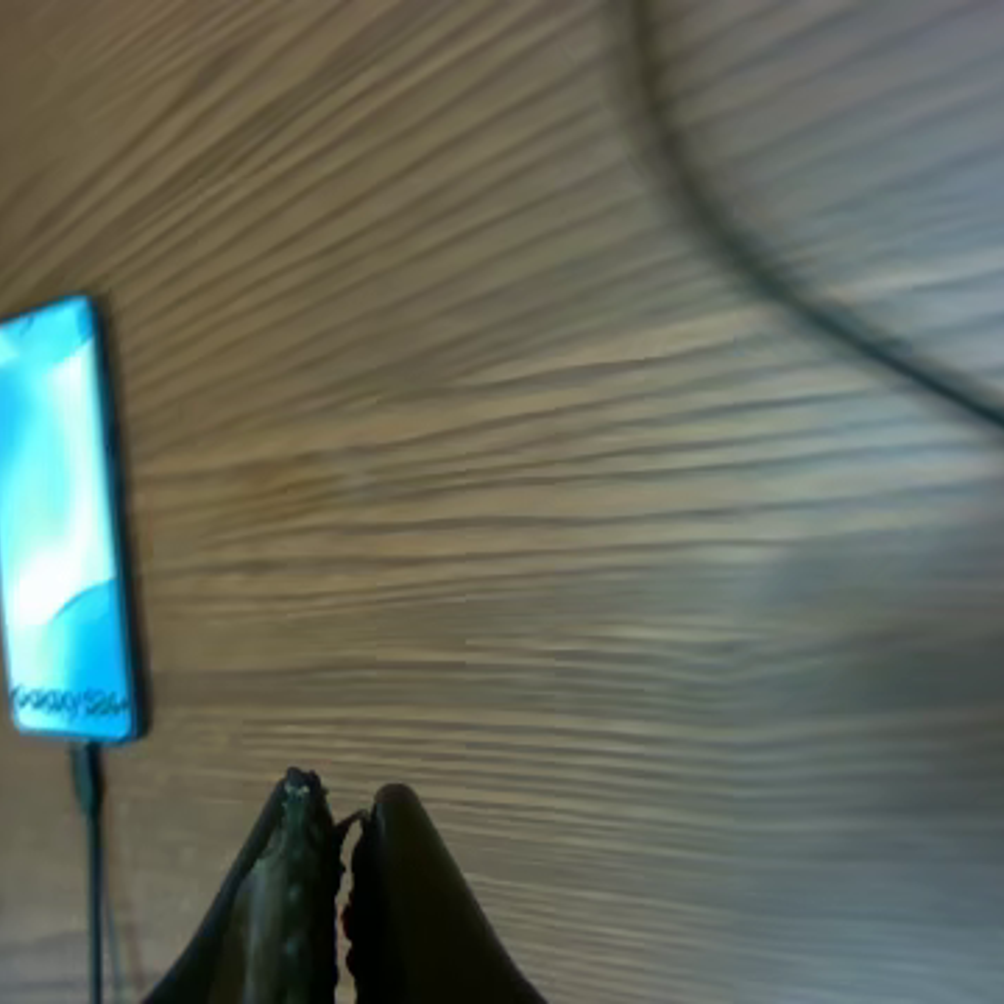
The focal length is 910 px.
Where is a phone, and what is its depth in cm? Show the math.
Location: (51, 450)
Endpoints: (37, 311), (81, 736)
Size in pixels = sqrt((81 - 37)**2 + (736 - 311)**2) = 427 px
True size ~ 15.7 cm
Depth = focal length * true size / size in pixels = 910 * 15.7 / 427 = 33.5 cm
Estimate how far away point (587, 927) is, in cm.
22.6
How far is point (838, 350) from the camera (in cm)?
18.6
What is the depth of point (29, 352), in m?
0.335
